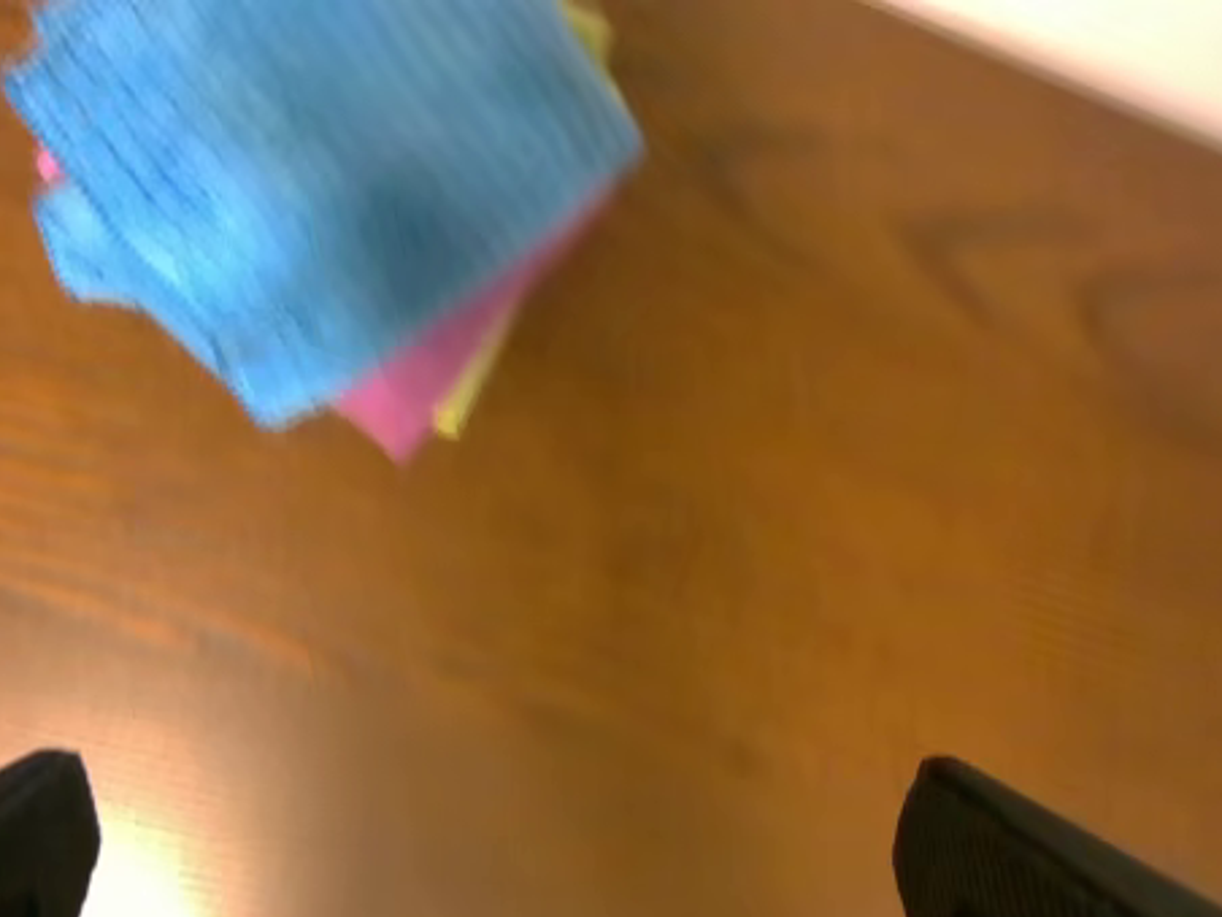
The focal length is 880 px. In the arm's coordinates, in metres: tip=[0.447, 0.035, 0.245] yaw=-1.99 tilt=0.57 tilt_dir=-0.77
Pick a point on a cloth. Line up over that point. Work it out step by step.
Cloth: at (328, 152)
Spot straight below the gripper: (343, 619)
Error right in the picture ≈ -0.013 m
Error up in the picture ≈ 0.140 m
Picture right, in the arm's axes = (cos(yaw), sin(yaw)) = (cos(-1.99), sin(-1.99)) = (-0.407, -0.913)
Picture up, in the arm's axes = (-sin(yaw), cos(yaw)) = (0.913, -0.407)
Move = error right × picture right + error up × picture up = -0.013 × (-0.407, -0.913) + 0.140 × (0.913, -0.407) = (0.133, -0.045) m
Target = tip + move = (0.447, 0.035) + (0.133, -0.045) = (0.580, -0.010) m
Distance to move = √(0.133² + (-0.045)²) = 0.140 m
Lined up already (within 0.02 m)? 0.140 ≥ 0.02, so no
